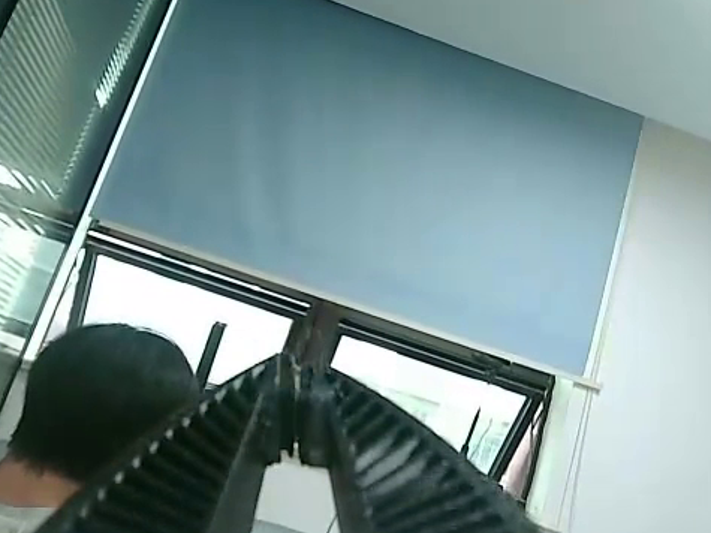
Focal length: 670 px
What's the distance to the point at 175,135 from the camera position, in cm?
roughly 202.1 cm
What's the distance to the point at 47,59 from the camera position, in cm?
roughly 159.5 cm
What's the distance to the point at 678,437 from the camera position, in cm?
roughly 227.4 cm
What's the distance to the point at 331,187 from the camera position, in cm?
roughly 205.2 cm
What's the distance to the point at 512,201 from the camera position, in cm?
roughly 210.4 cm
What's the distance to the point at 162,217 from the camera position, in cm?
roughly 199.4 cm
